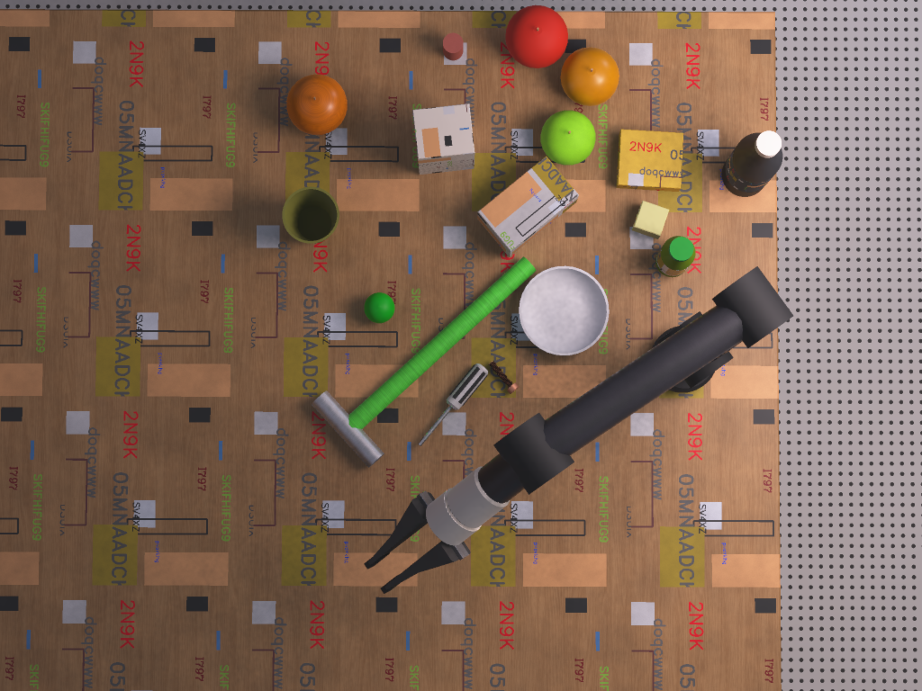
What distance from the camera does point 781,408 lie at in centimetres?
354.6

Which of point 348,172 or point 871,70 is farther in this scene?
point 871,70

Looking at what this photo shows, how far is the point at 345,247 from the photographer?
291.7 centimetres

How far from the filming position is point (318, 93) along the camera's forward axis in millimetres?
2862

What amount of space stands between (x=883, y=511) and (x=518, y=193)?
1.01 m

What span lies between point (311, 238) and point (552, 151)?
0.33m

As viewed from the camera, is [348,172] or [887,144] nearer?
[348,172]

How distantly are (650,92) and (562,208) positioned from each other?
0.21 metres

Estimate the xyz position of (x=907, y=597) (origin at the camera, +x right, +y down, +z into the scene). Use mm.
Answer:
(701, 397, 3521)

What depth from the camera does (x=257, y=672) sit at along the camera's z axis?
286.9 cm

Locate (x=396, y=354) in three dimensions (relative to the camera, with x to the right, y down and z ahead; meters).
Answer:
(-0.083, 0.012, 2.905)

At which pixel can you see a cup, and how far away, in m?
[311,215], 2.916 m

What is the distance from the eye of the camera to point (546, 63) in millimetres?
2889

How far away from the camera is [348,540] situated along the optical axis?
2.88m

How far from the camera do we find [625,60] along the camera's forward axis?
2.94 meters

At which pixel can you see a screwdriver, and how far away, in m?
[460,394], 2.879 m

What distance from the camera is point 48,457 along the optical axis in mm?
2893

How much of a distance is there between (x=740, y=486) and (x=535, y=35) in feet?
2.09

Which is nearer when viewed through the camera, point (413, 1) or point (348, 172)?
point (348, 172)
